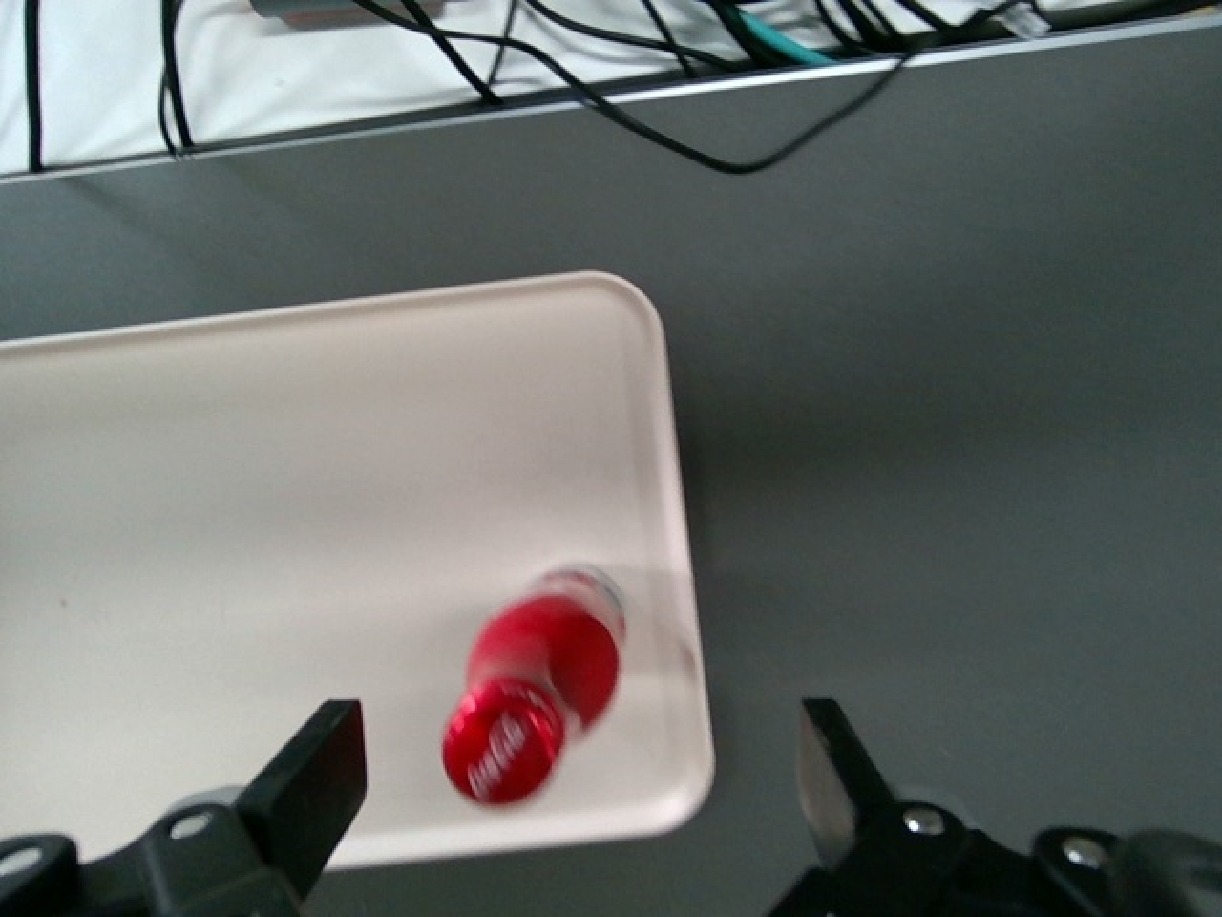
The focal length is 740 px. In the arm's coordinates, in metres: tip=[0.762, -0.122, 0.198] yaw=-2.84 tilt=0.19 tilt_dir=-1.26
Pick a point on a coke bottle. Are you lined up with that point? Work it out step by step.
Coke bottle: pixel (533, 696)
Spot straight below the gripper: (592, 639)
Gap right in the image ≈ -0.012 m
Gap up in the image ≈ -0.002 m
Image right, in the arm's axes = (cos(yaw), sin(yaw)) = (cos(-2.84), sin(-2.84)) = (-0.955, -0.297)
Image up, in the arm's axes = (-sin(yaw), cos(yaw)) = (0.297, -0.955)
Move = gap right * image right + gap up * image up = -0.012 * (-0.955, -0.297) + (-0.002) * (0.297, -0.955) = (0.011, 0.005) m
Target = tip + move = (0.762, -0.122) + (0.011, 0.005) = (0.773, -0.117) m
Distance to move = sqrt(0.011^2 + 0.005^2) = 0.012 m
Lined up (within 0.02 m)? 0.012 < 0.02, so yes
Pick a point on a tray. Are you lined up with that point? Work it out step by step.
Tray: pixel (289, 497)
Spot straight below the gripper: (592, 639)
Gap right in the image ≈ -0.154 m
Gap up in the image ≈ 0.051 m
Image right, in the arm's axes = (cos(yaw), sin(yaw)) = (cos(-2.84), sin(-2.84)) = (-0.955, -0.297)
Image up, in the arm's axes = (-sin(yaw), cos(yaw)) = (0.297, -0.955)
Move = gap right * image right + gap up * image up = -0.154 * (-0.955, -0.297) + 0.051 * (0.297, -0.955) = (0.162, -0.003) m
Target = tip + move = (0.762, -0.122) + (0.162, -0.003) = (0.924, -0.125) m
Distance to move = sqrt(0.162^2 + (-0.003)^2) = 0.162 m
Lined up (within 0.02 m)? 0.162 >= 0.02, so no
